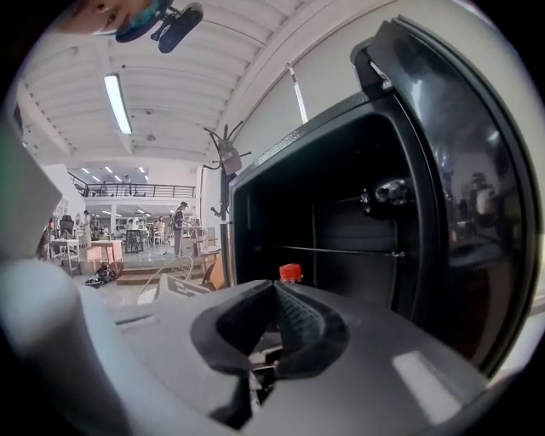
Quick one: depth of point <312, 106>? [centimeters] 76.1 cm
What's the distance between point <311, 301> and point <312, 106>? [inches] 45.0 in
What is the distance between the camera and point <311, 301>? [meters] 0.072 m
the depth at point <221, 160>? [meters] 0.763 m
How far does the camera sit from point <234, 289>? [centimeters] 8.8 cm
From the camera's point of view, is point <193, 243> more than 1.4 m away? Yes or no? yes
